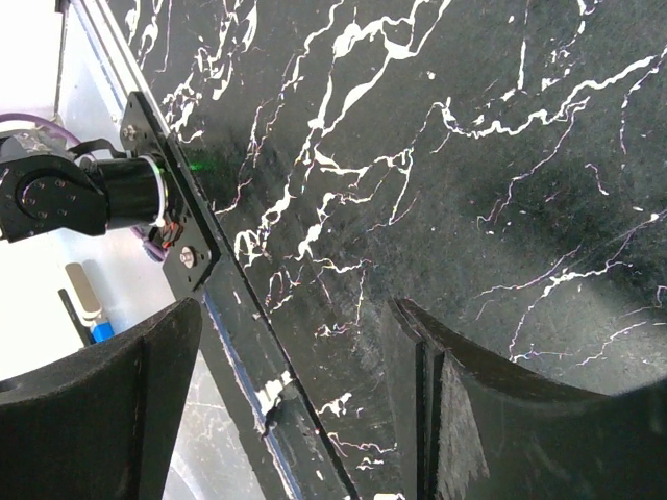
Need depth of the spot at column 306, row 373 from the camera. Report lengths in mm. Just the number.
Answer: 317
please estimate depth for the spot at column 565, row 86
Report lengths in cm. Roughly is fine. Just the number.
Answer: 17
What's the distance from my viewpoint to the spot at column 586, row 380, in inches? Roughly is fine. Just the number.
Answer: 7
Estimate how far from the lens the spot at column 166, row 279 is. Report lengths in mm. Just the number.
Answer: 464
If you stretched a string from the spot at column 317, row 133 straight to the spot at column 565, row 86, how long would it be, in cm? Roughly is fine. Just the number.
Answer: 14
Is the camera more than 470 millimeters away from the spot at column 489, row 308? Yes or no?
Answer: no
